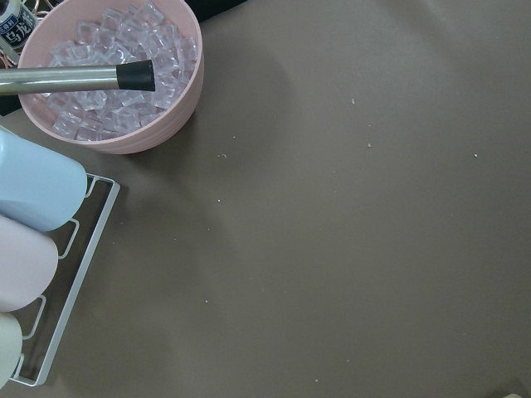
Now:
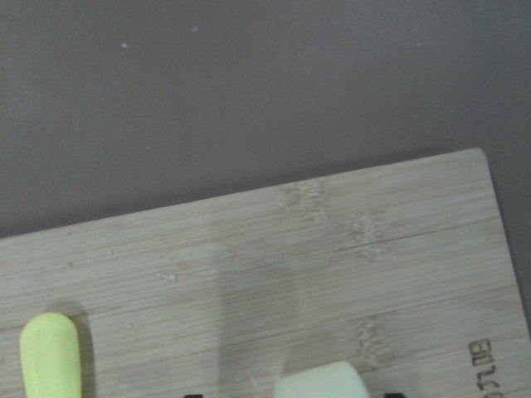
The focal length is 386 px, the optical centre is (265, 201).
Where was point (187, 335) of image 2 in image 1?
out of view
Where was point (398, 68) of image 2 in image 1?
[460, 351]
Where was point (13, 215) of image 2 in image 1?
out of view
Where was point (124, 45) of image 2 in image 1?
[316, 379]
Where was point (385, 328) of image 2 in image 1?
out of view
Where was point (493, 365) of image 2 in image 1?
out of view
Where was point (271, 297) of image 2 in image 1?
out of view
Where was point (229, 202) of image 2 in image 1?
out of view
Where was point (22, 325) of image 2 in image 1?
out of view
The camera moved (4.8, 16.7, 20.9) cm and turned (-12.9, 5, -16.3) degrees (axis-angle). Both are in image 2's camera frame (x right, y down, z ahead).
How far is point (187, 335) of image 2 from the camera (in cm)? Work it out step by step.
In image 1: out of view, so can't triangulate
Depth by eye ~ 16.5 cm
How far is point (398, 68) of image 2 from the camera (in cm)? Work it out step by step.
In image 1: (460, 351)
Lens distortion: small
With the camera's turn undone = (460, 351) rotated by (12.9, -5, 16.3) degrees = (375, 294)
Parallax in y = 294 - 68 = 226 px
Pixels from centre = 294 - 201 = 93 px
Depth = (focal length * move down - pixels from centre * move ahead) / parallax = (386 * 16.7 - 93 * 20.9) / 226 = (6446.2 - 1943.7) / 226 = 4502.5 / 226 = 19.9 cm
